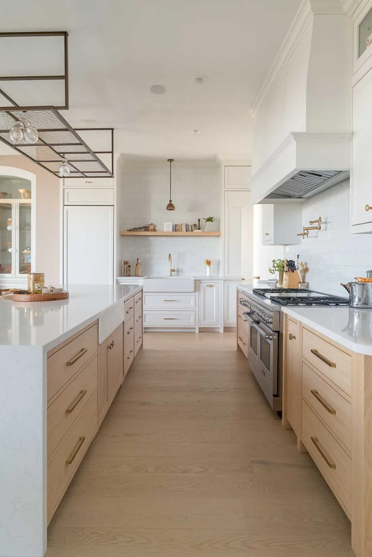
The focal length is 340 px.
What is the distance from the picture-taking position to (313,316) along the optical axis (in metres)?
1.81

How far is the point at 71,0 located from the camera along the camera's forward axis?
2189 millimetres

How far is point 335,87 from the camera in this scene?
7.26 ft

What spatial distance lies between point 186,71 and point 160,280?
117 inches

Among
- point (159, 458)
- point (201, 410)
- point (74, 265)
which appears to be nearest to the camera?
point (159, 458)

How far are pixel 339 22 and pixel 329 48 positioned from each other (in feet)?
0.59

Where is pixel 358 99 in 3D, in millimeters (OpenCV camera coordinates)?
(1059, -1097, 2111)

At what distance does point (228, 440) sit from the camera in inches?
84.1

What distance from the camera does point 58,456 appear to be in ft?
4.55

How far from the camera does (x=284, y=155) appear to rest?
2457mm

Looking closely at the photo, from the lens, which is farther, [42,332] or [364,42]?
[364,42]

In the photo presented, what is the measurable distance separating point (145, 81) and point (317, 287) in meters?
2.47

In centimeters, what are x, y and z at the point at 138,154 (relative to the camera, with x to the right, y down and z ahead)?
(-75, -196, 542)

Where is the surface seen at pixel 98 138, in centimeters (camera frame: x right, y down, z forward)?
(-120, -191, 471)

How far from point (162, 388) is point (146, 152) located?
12.3 feet

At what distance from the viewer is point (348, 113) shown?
2.22 metres

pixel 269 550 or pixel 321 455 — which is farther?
pixel 321 455

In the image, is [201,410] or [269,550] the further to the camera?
[201,410]

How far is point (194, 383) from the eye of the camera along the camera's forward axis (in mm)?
3152

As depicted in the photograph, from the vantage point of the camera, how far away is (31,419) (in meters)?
1.20

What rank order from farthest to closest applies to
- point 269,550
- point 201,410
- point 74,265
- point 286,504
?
point 74,265, point 201,410, point 286,504, point 269,550

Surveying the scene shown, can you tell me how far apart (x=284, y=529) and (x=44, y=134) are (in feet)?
9.87

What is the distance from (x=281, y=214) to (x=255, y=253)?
201 cm
